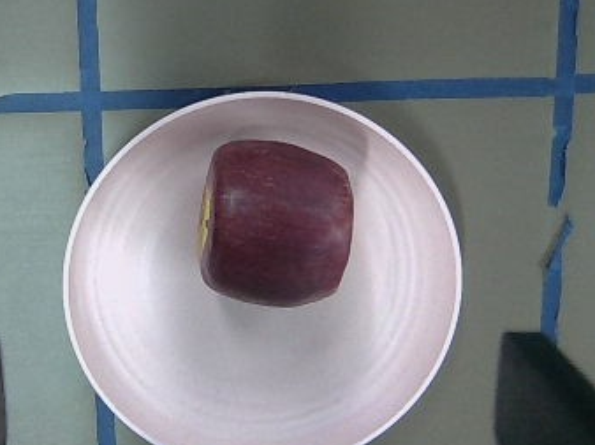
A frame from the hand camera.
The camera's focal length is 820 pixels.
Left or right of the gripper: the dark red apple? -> Right.
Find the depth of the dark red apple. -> 349 mm.
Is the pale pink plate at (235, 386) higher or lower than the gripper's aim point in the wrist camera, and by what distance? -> Down by 138 mm.
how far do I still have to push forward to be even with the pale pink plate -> 258 mm.
